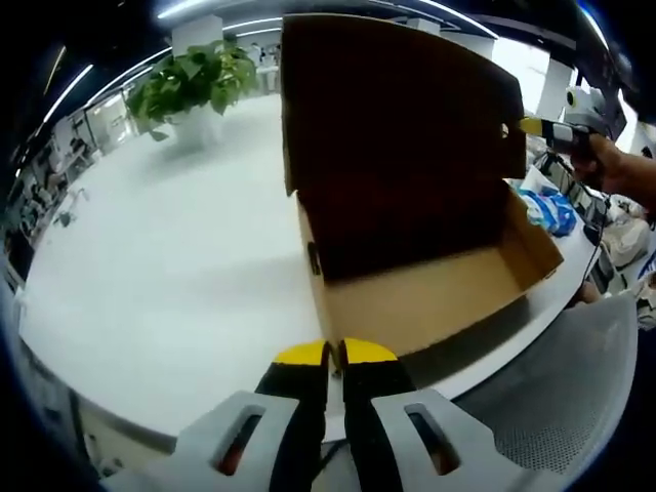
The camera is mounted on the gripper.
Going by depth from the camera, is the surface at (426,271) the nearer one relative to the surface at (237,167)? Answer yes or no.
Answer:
yes
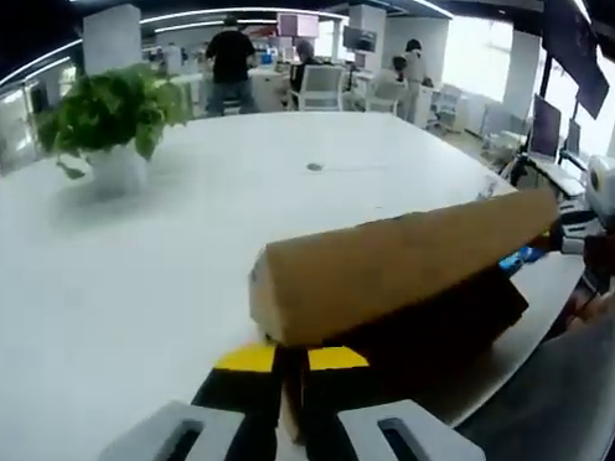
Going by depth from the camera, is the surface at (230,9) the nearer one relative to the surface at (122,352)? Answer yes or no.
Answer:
no
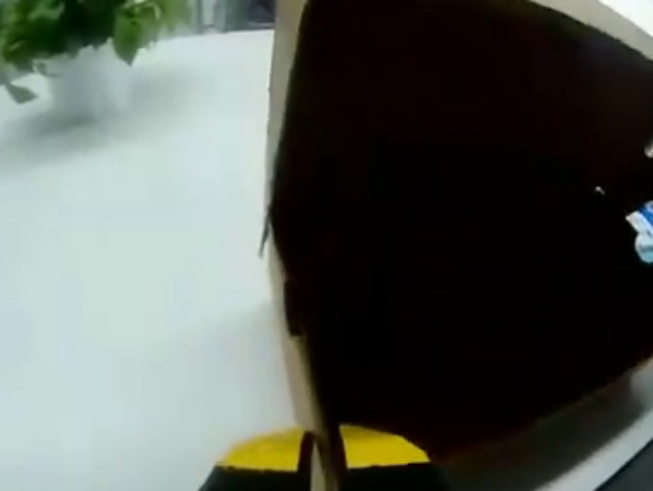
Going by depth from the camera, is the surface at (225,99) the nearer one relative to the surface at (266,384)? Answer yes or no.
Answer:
no
